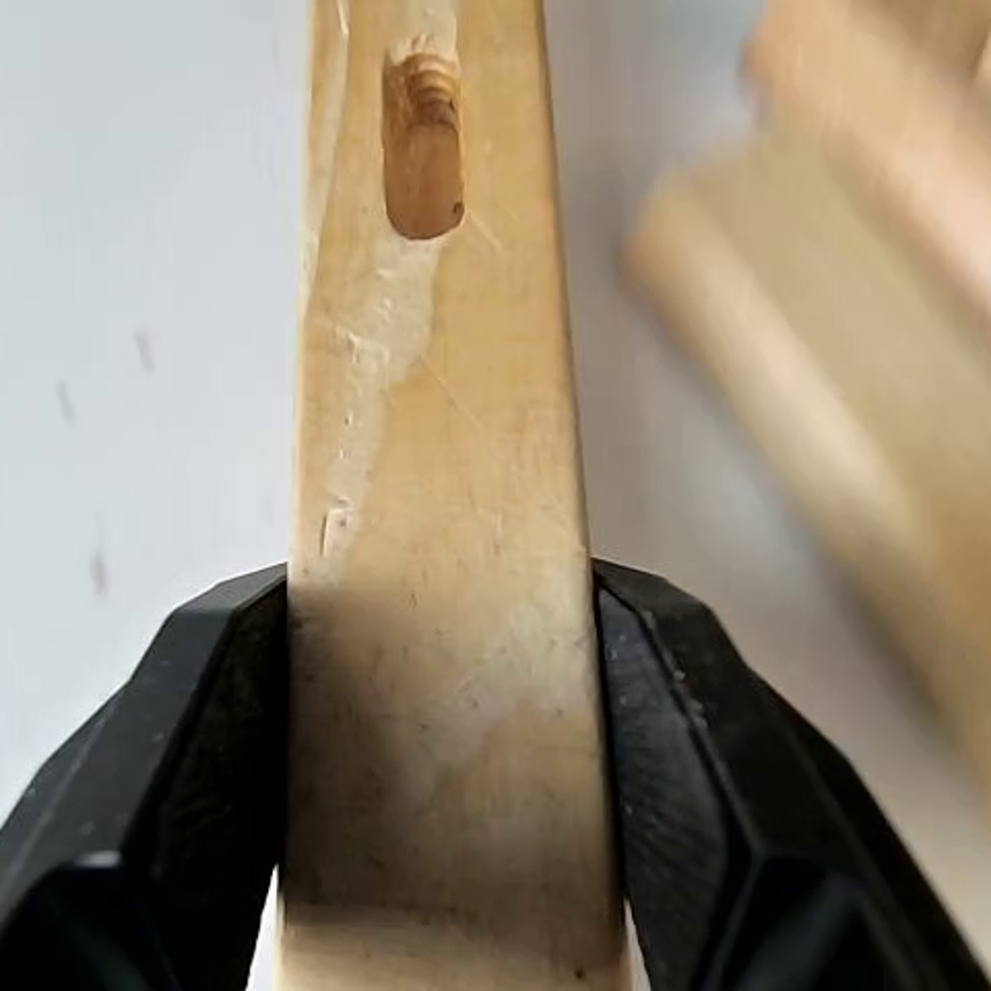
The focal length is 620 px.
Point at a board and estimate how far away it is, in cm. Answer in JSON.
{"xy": [453, 866], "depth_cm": 7.2}
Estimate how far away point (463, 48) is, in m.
0.100
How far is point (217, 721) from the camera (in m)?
0.065
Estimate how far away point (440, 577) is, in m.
0.078
